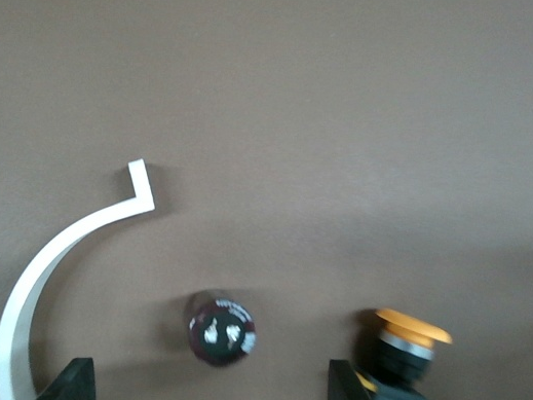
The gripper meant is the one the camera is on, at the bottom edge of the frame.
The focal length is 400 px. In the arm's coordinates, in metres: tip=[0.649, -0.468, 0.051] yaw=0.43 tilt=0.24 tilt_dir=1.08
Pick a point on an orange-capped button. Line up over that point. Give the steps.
Orange-capped button: at (405, 352)
Where the gripper would land: (198, 351)
Offset right in the picture ≈ 0.109 m
Offset up in the picture ≈ -0.003 m
Picture right, in the arm's axes = (cos(yaw), sin(yaw)) = (cos(0.43), sin(0.43)) = (0.909, 0.417)
Picture up, in the arm's axes = (-sin(yaw), cos(yaw)) = (-0.417, 0.909)
Move = offset right × picture right + offset up × picture up = 0.109 × (0.909, 0.417) + (-0.003) × (-0.417, 0.909) = (0.100, 0.043) m
Goal = tip + move = (0.649, -0.468) + (0.100, 0.043) = (0.749, -0.425) m
Distance to move = √(0.100² + 0.043²) = 0.109 m
Lined up before moving (within 0.02 m)? 0.109 ≥ 0.02, so no
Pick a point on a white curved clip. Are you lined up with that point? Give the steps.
White curved clip: at (39, 279)
Where the gripper would land: (198, 351)
Offset right in the picture ≈ -0.076 m
Offset up in the picture ≈ 0.043 m
Picture right, in the arm's axes = (cos(yaw), sin(yaw)) = (cos(0.43), sin(0.43)) = (0.909, 0.417)
Picture up, in the arm's axes = (-sin(yaw), cos(yaw)) = (-0.417, 0.909)
Move = offset right × picture right + offset up × picture up = -0.076 × (0.909, 0.417) + 0.043 × (-0.417, 0.909) = (-0.087, 0.007) m
Goal = tip + move = (0.649, -0.468) + (-0.087, 0.007) = (0.562, -0.461) m
Distance to move = √((-0.087)² + 0.007²) = 0.087 m
Lined up (within 0.02 m)? 0.087 ≥ 0.02, so no
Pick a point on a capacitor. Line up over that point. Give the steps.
Capacitor: at (220, 330)
Where the gripper would land: (198, 351)
Offset right in the picture ≈ 0.005 m
Offset up in the picture ≈ 0.020 m
Picture right, in the arm's axes = (cos(yaw), sin(yaw)) = (cos(0.43), sin(0.43)) = (0.909, 0.417)
Picture up, in the arm's axes = (-sin(yaw), cos(yaw)) = (-0.417, 0.909)
Move = offset right × picture right + offset up × picture up = 0.005 × (0.909, 0.417) + 0.020 × (-0.417, 0.909) = (-0.004, 0.020) m
Goal = tip + move = (0.649, -0.468) + (-0.004, 0.020) = (0.645, -0.448) m
Distance to move = √((-0.004)² + 0.020²) = 0.02040 m
Lined up before moving (within 0.02 m)? 0.02040 ≥ 0.02, so no
